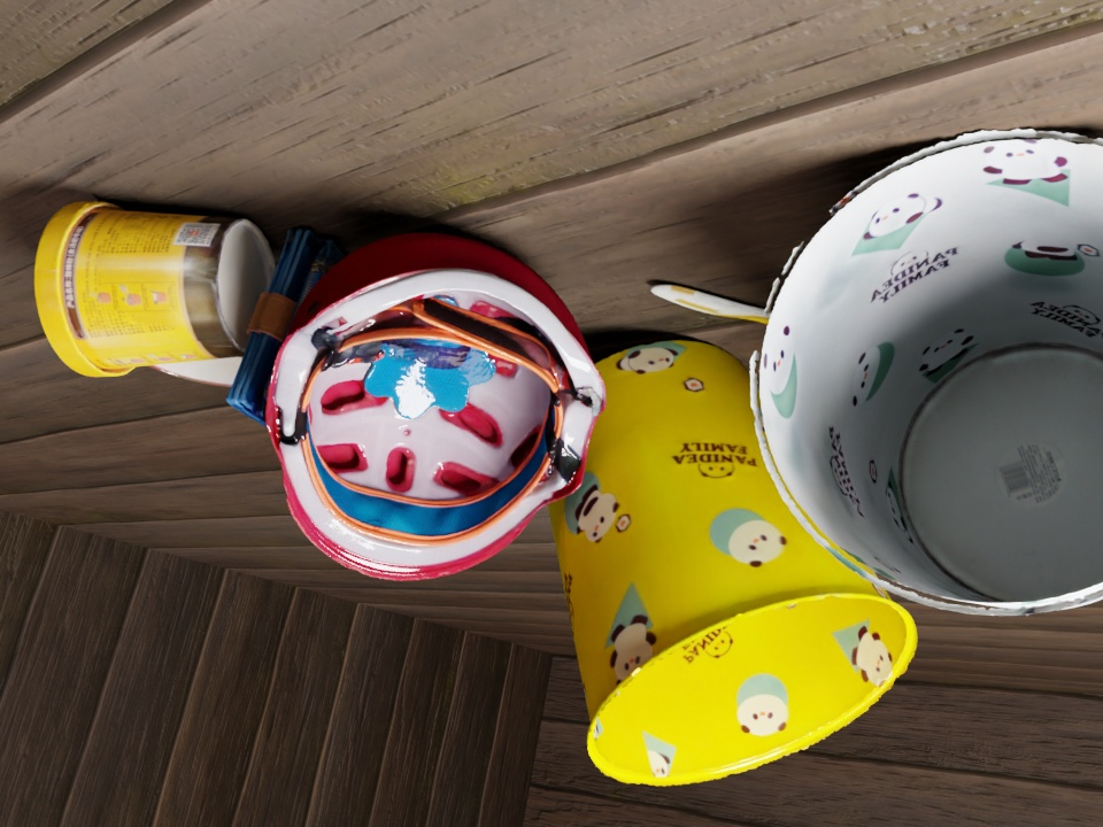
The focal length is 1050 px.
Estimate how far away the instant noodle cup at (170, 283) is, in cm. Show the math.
Edge pixels: (34, 272), (273, 272)
True size ≈ 16.2 cm
Apparent size = 273 − 34 = 239 px
Distance = focal length × true size / apparent size = 1050 × 16.2 / 239 = 71.2 cm
